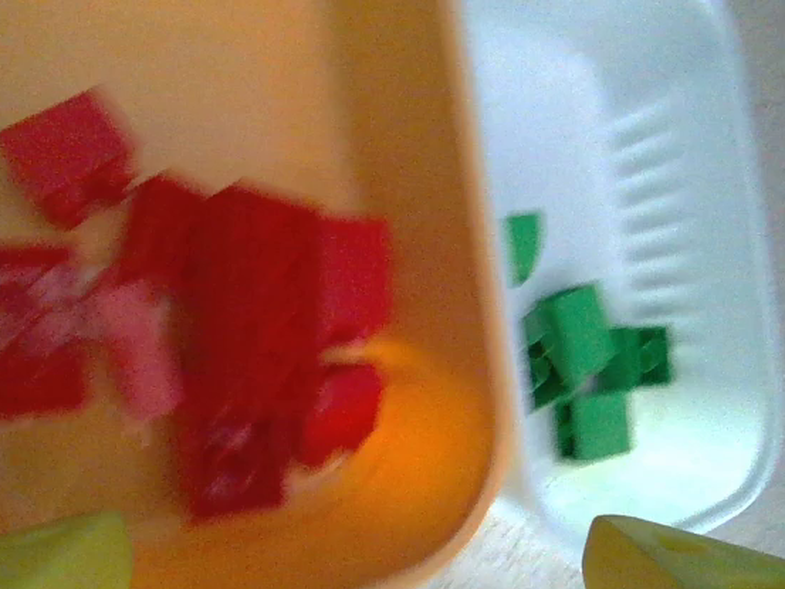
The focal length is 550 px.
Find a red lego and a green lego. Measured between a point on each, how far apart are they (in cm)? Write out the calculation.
Red lego: pixel (68, 155), depth ≈ 14.9 cm
Green lego: pixel (592, 422), depth ≈ 26.0 cm
Gap in the image plane ≈ 21.1 cm
Depth gap = 26.0 − 14.9 = 11.1 cm
Distance = √(gap in the image plane² + depth gap²) = √(21.1² + 11.1²) = 23.8 cm
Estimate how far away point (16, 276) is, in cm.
14.6
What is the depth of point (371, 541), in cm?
17.2
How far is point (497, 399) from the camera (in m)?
0.171
